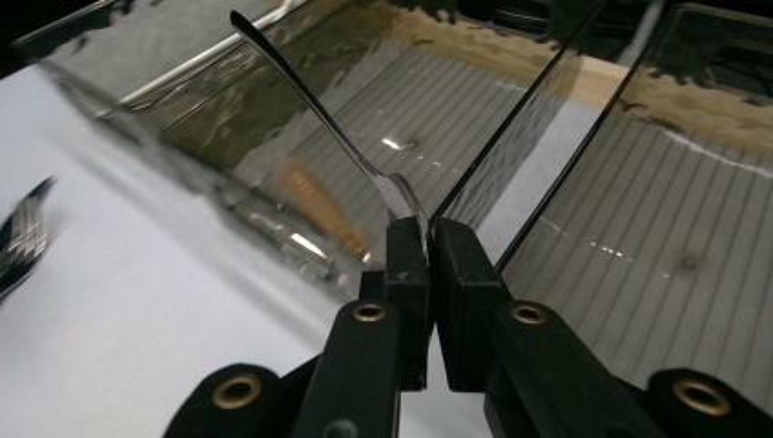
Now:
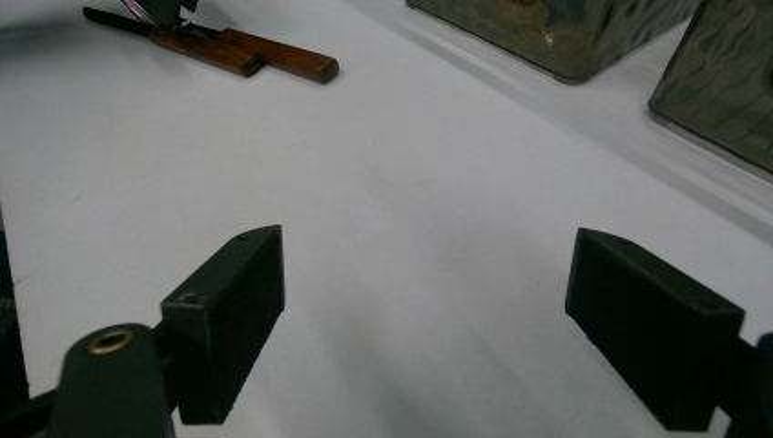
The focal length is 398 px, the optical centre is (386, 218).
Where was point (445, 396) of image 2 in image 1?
out of view
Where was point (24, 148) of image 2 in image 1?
out of view
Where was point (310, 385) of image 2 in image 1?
out of view
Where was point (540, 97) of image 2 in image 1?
hidden
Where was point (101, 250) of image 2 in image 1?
out of view
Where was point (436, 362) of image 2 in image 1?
out of view
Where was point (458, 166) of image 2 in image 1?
out of view
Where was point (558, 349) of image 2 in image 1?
out of view
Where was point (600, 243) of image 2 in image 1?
on the gripper
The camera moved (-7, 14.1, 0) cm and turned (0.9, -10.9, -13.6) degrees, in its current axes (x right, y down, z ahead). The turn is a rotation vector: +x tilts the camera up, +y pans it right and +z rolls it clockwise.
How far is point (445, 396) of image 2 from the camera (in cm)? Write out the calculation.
Same point in image 1: out of view, so can't triangulate
Estimated depth ≈ 12.1 cm
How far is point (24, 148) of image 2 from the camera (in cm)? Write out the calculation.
Same point in image 1: out of view, so can't triangulate
Estimated depth ≈ 22.1 cm
